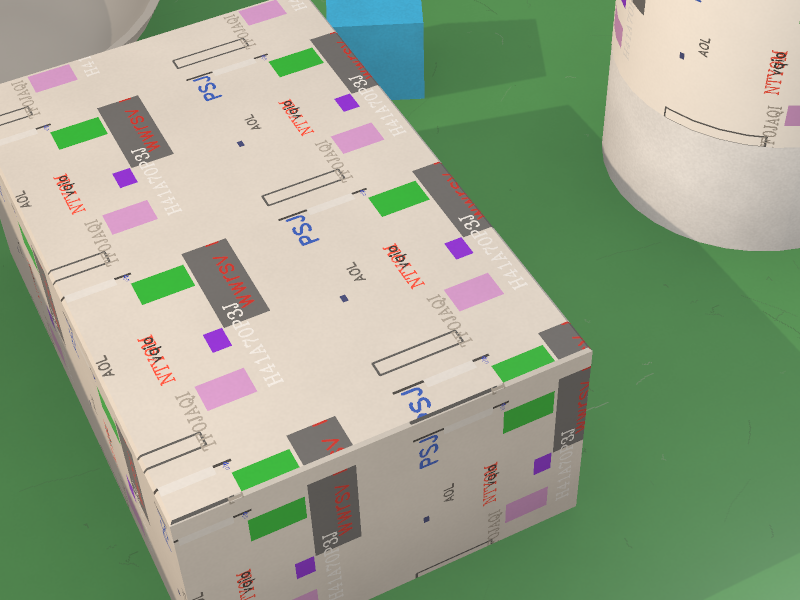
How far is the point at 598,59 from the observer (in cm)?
49.4

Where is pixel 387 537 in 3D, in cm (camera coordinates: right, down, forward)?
(-0.3, 5.5, 33.8)

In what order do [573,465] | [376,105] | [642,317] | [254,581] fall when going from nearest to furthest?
[254,581], [573,465], [376,105], [642,317]

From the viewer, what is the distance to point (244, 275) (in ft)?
1.128

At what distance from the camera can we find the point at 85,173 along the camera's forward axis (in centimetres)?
37.0

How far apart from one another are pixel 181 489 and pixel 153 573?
0.066 m

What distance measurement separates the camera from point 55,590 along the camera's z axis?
357mm

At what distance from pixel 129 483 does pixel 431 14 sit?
9.18 inches

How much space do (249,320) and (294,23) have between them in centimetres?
11.2

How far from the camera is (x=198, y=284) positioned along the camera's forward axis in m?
0.342

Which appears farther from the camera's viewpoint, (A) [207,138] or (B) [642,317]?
(B) [642,317]

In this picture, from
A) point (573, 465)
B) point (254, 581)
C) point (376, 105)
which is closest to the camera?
point (254, 581)

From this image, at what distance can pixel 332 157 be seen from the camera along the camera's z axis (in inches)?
14.63

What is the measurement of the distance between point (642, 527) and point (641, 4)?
0.141 metres

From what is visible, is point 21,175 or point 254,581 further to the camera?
point 21,175

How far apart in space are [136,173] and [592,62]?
0.612 feet

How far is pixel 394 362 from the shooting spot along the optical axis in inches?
12.77

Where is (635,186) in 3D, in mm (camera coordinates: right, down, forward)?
(70, -34, 439)

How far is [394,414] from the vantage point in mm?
314

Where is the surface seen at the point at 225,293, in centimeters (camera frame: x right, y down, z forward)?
(-4.0, -0.2, 34.0)

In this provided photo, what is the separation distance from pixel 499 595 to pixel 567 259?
0.116m

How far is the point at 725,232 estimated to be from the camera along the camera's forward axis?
427mm

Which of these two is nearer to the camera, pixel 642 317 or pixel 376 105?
pixel 376 105
